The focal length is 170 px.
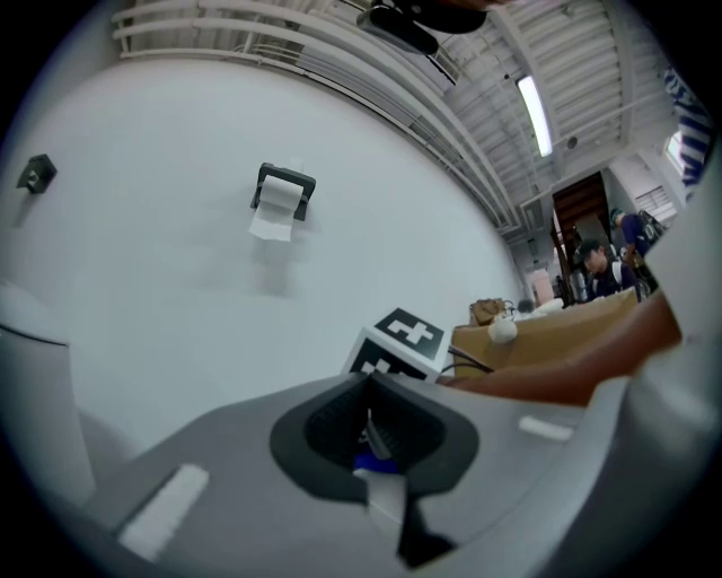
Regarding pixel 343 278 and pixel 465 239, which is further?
pixel 465 239

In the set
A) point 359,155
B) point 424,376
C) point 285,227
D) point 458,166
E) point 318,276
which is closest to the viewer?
point 424,376

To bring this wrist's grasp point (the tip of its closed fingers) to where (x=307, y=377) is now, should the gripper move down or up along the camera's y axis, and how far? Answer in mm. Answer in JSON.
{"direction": "down", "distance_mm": 176}

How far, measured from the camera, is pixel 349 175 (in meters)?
0.713

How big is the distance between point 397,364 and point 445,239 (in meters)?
1.177

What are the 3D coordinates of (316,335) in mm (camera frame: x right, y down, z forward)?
(-128, 129, 442)

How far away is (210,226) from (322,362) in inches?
18.88

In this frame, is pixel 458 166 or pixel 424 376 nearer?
pixel 424 376

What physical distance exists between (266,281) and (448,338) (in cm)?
42.8

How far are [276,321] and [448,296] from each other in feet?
2.800

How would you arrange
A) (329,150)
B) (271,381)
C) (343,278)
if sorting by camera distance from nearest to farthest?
(271,381)
(343,278)
(329,150)

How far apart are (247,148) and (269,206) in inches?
13.88

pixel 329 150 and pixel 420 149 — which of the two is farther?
pixel 420 149

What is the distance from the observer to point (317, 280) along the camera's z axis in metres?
0.489

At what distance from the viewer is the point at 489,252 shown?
1.835 m

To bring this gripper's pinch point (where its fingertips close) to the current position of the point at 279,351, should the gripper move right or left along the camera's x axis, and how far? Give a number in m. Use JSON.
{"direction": "left", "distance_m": 0.216}

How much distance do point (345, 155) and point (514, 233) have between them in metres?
4.501

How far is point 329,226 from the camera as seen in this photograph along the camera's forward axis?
0.569 m

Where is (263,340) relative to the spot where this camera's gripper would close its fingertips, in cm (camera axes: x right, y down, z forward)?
(-24.9, 7.2, 25.5)

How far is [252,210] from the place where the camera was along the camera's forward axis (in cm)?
42.6

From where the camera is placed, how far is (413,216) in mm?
925

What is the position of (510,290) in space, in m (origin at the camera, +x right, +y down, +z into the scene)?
(2.279, 0.036, 2.162)

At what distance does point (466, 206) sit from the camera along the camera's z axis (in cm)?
185.6

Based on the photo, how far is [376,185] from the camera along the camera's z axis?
0.806m

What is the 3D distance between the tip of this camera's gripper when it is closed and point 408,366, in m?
0.023

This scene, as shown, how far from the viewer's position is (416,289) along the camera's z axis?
0.742 m

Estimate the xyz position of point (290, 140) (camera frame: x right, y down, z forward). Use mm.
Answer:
(-325, -656, 577)
